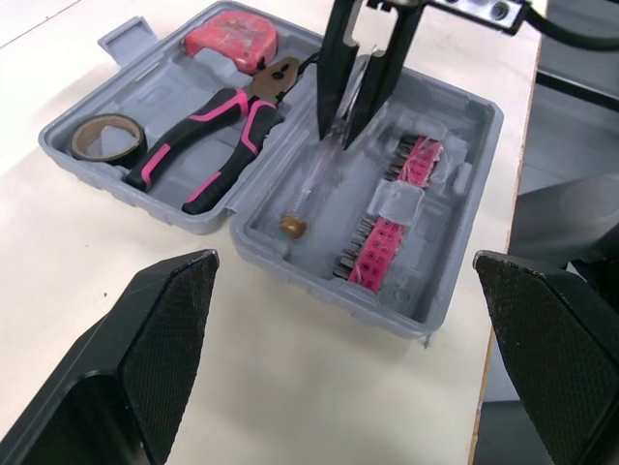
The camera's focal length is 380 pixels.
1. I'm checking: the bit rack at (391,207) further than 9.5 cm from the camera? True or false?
True
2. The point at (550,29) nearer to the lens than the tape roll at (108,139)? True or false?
True
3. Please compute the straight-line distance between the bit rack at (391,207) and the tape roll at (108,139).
17.7 cm
